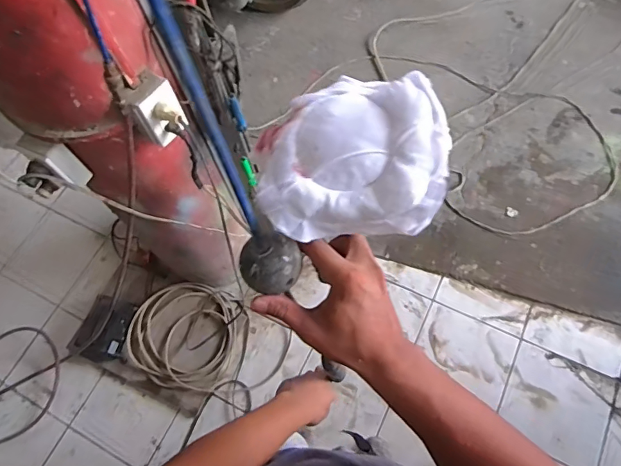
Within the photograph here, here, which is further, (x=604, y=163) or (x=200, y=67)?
(x=604, y=163)

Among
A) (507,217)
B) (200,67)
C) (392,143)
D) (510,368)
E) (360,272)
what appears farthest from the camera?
(507,217)

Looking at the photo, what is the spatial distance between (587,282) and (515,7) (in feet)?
4.71

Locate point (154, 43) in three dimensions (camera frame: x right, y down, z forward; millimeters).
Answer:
(-267, -324, 777)

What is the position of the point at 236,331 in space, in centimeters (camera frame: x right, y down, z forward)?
(-26.1, 34.7, 159.3)

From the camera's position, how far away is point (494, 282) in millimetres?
1630

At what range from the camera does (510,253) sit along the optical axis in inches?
65.59

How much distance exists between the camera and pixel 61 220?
188.2 centimetres

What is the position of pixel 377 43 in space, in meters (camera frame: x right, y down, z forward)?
(0.320, -0.905, 2.161)

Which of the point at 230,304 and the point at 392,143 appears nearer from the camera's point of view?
the point at 392,143

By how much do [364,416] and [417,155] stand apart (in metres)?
1.31

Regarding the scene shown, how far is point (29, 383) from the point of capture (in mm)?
1632

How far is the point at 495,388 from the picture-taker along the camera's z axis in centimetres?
150.3

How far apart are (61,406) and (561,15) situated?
8.919ft

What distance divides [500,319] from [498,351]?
0.362 ft

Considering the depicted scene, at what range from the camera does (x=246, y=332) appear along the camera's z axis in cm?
162.2

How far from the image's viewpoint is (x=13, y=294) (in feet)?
5.78

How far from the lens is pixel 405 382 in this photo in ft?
1.26

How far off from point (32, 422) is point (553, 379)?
178.7 cm

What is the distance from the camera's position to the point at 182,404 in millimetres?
1529

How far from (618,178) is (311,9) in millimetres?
1615

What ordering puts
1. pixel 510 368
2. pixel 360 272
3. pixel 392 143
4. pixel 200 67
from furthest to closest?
pixel 510 368, pixel 200 67, pixel 360 272, pixel 392 143

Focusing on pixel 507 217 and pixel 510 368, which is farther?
pixel 507 217
